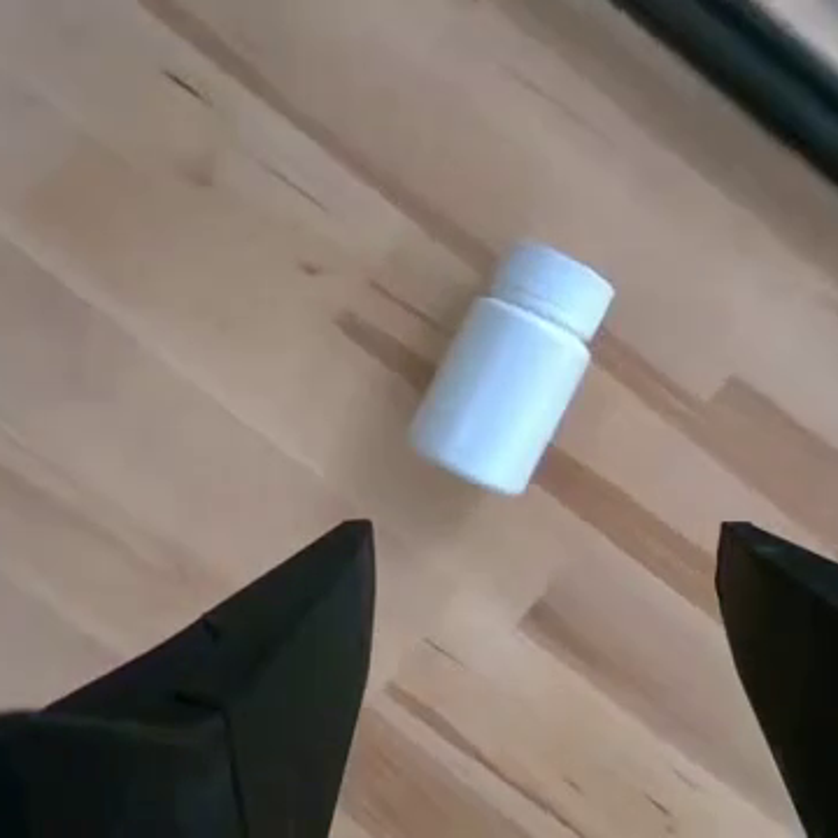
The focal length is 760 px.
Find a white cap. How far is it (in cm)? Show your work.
Pixel: (548, 282)
Opposite edges: (502, 261), (604, 312)
Size in the image = sqrt((604 - 502)**2 + (312 - 261)**2) = 114 px
Actual size ~ 3.4 cm
Distance = focal length * actual size / size in the image = 760 * 3.4 / 114 = 22.7 cm
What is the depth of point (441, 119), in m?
0.248
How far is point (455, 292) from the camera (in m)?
0.252
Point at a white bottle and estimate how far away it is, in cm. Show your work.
Pixel: (515, 359)
Opposite edges: (459, 475), (568, 257)
Size in the image = sqrt((568 - 459)**2 + (475 - 257)**2) = 244 px
Actual size ~ 7.0 cm
Distance = focal length * actual size / size in the image = 760 * 7.0 / 244 = 21.8 cm
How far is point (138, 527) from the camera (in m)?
0.254
